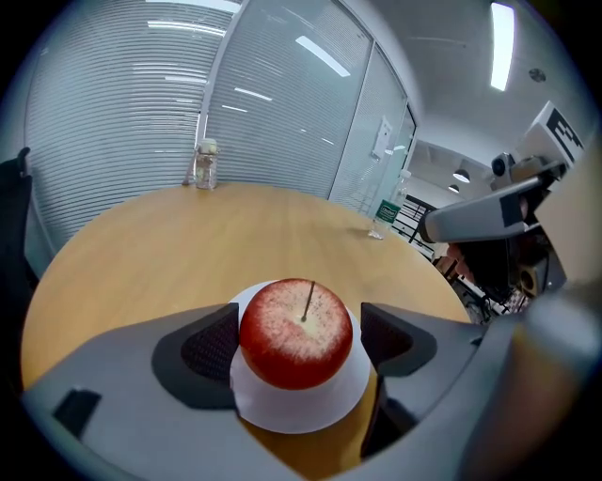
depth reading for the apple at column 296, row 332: 7.0 centimeters
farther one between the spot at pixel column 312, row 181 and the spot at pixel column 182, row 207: the spot at pixel column 312, row 181
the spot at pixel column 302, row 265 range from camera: 22.1 centimeters
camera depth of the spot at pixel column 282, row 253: 23.7 centimeters
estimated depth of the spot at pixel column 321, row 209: 52.2 centimeters
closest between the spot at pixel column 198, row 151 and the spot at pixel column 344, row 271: the spot at pixel column 344, row 271
